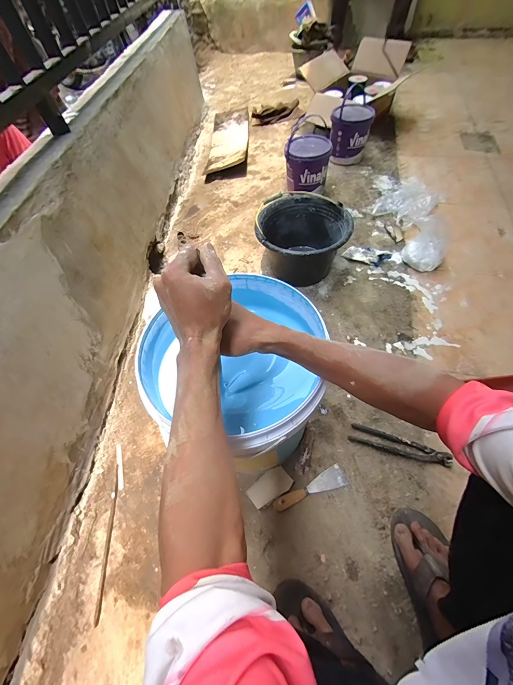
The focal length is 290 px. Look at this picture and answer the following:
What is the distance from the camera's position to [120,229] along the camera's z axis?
2.905ft

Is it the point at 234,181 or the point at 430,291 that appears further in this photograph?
the point at 234,181

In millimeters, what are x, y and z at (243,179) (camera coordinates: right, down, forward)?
(-61, -784, 1390)

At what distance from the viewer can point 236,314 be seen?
38.0 cm

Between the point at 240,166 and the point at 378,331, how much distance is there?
1.163 meters

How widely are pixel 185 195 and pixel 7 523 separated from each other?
135.0 centimetres

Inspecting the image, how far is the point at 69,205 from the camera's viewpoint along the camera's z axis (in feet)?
2.213

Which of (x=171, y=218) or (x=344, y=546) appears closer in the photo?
(x=344, y=546)

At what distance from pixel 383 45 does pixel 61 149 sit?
1833mm

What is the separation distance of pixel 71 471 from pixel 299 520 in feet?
1.727

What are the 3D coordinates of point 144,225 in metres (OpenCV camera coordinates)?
(-0.400, -0.415, 1.030)

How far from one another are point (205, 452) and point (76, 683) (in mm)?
620

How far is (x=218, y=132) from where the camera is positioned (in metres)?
1.706

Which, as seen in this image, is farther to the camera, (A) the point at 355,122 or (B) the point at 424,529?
(A) the point at 355,122

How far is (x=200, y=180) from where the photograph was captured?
144.7cm

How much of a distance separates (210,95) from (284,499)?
8.800 ft

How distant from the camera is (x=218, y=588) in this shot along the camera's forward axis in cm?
22.8

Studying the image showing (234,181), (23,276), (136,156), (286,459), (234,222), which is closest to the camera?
(23,276)

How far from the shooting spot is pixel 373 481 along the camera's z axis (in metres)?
0.663

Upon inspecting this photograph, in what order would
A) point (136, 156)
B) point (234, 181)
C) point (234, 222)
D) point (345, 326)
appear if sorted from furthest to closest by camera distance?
point (234, 181) → point (234, 222) → point (136, 156) → point (345, 326)

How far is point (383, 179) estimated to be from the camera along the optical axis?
1334 mm

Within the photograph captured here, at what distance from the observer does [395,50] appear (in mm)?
1533

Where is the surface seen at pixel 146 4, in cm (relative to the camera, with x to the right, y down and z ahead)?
(-43.9, -135.2, 115.8)
